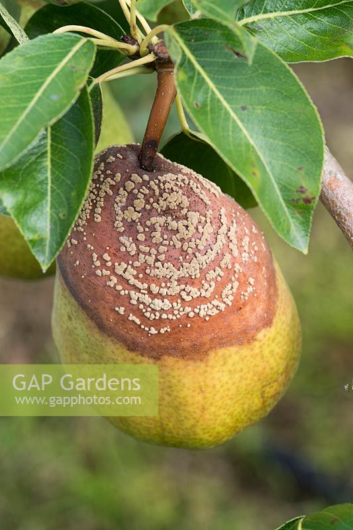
front-most of the pear stem at (159, 113), the green leaf at (253, 122): The green leaf
front-most of the surface at (277, 150), the pear at (177, 298): The surface at (277, 150)
front-most of the surface at (279, 73), the surface at (141, 209): The surface at (279, 73)
the pear at (177, 298) to the pear stem at (159, 113) dist: 2.2 inches
lens-to-surface at (26, 224) distance: 10.7 inches
